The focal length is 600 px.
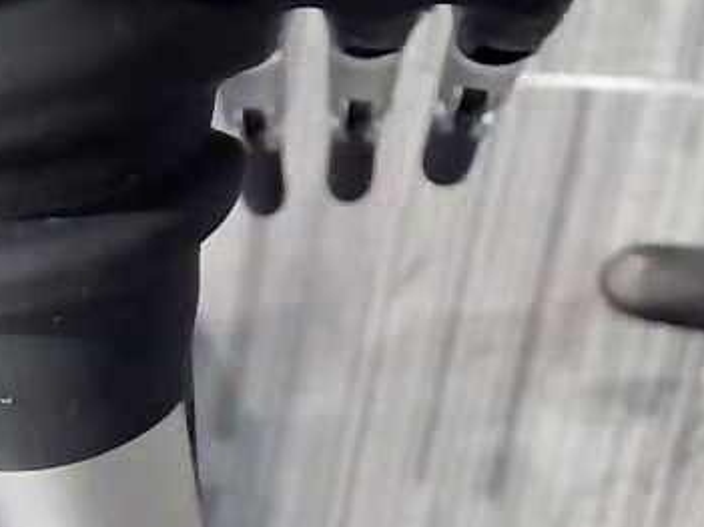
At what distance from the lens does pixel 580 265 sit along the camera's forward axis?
0.58m

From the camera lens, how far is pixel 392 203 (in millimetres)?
653

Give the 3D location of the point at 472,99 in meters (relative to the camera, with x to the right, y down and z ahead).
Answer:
(0.029, -0.040, 0.150)

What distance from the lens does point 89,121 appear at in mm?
49

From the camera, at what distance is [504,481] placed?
1.955 ft

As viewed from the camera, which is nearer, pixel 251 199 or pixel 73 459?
pixel 73 459

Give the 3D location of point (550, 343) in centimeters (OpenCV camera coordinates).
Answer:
(19.3, 7.8, 58.8)

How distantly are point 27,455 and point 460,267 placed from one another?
0.58 meters

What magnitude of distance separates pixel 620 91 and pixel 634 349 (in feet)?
0.80

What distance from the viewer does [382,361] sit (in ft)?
2.12

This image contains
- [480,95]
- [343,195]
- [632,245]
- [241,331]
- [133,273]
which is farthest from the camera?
[241,331]

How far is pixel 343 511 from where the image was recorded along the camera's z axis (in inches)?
25.71

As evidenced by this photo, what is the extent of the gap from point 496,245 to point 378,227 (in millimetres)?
128

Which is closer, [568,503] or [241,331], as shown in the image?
[568,503]

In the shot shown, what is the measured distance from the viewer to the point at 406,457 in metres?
0.63

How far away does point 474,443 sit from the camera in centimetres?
60.8

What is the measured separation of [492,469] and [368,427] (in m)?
0.14

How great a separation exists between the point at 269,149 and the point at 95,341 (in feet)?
0.43

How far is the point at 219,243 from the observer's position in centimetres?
72.9

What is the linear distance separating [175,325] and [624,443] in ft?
1.93

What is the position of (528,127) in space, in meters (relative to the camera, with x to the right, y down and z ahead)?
(0.174, -0.135, 0.608)

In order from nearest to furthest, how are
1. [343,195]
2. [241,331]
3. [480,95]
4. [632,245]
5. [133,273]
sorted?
[133,273], [480,95], [343,195], [632,245], [241,331]
